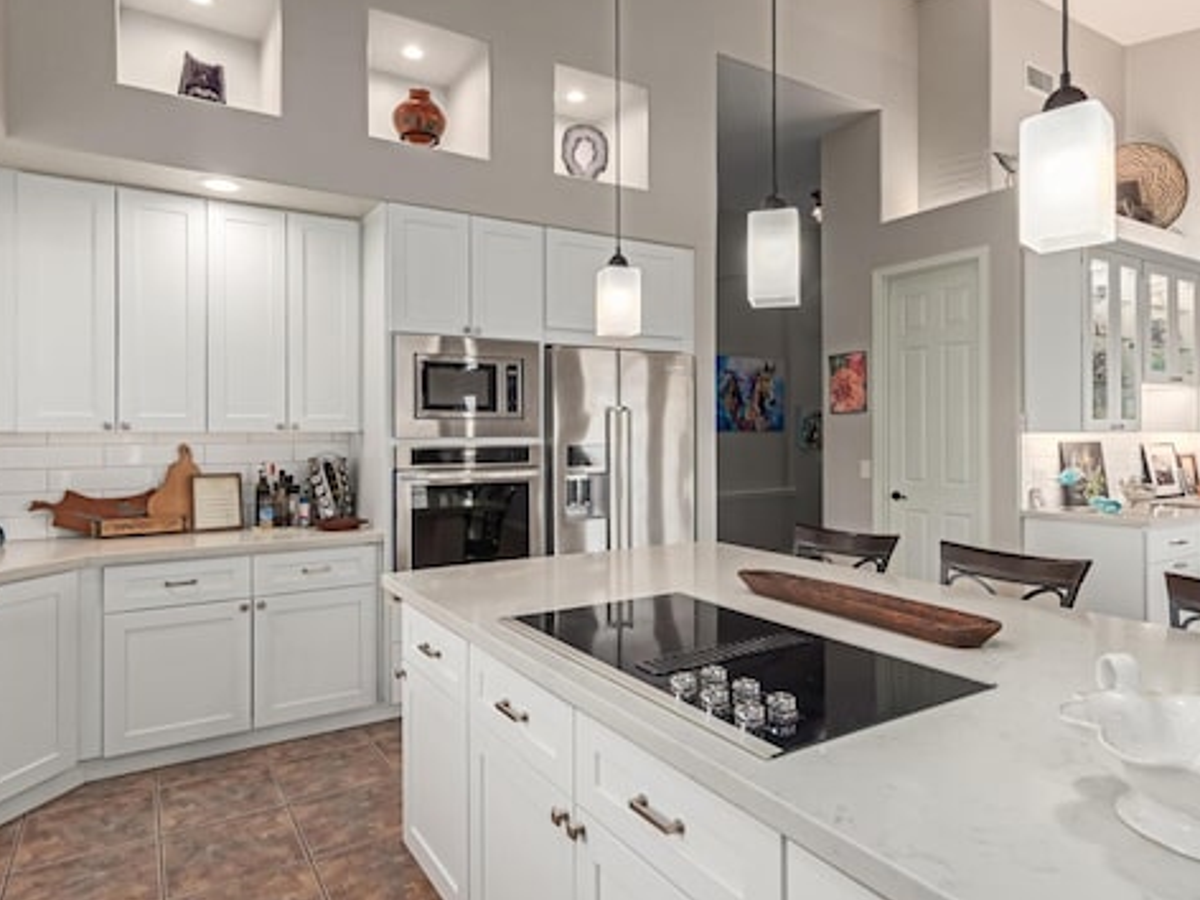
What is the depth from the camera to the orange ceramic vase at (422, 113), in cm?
390.0
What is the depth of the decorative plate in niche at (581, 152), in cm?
458.6
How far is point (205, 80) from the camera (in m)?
3.480
